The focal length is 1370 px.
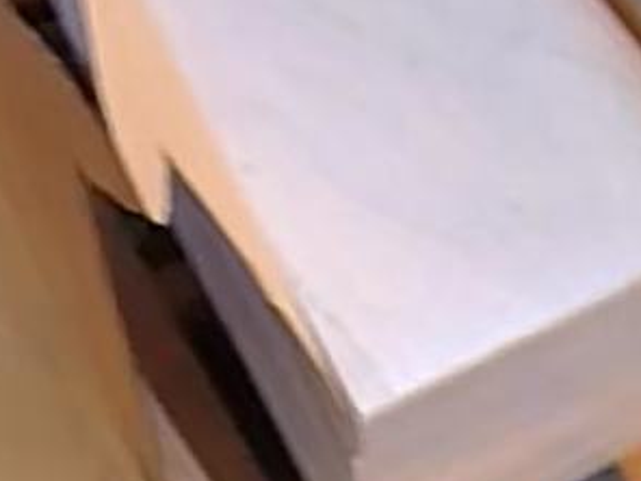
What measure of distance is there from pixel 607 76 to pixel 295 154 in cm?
23.0

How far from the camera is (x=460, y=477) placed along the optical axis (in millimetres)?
974

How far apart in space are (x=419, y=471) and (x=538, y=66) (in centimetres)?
29.6

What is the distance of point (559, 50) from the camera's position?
3.218 ft

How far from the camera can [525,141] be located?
0.93m

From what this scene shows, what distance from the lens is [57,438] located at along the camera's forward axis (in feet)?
2.81

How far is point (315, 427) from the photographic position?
0.86 metres

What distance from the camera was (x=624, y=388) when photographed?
975 millimetres

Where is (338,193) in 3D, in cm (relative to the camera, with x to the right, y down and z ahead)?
(1.4, -3.2, 93.8)

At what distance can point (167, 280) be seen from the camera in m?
1.23

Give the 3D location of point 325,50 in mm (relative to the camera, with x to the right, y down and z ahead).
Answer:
(5, -136, 982)

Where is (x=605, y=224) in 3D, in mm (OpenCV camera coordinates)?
(183, -10, 867)

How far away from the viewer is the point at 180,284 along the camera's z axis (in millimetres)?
1224

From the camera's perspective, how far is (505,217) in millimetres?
895
